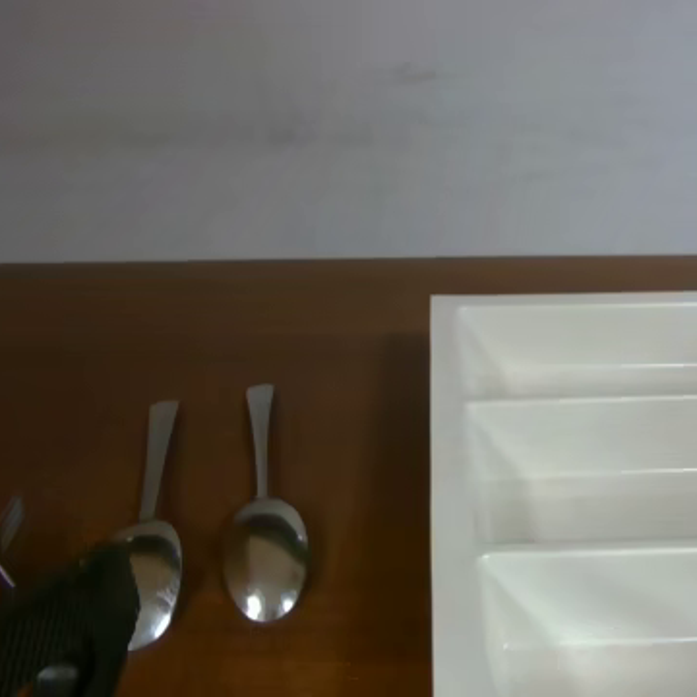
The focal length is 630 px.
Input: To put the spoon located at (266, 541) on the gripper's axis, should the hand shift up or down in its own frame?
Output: down
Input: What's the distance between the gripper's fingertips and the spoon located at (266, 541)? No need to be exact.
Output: approx. 23 cm
